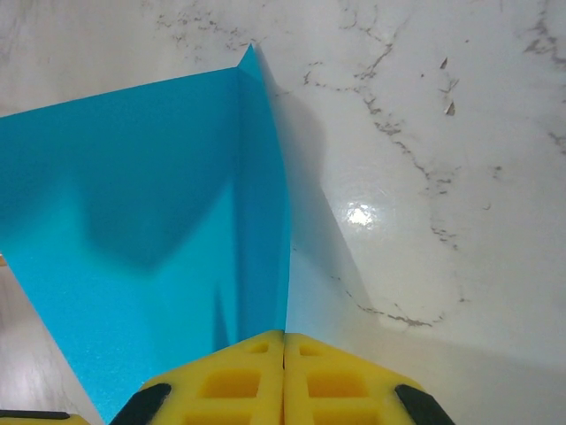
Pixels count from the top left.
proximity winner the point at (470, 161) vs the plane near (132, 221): The point at (470, 161).
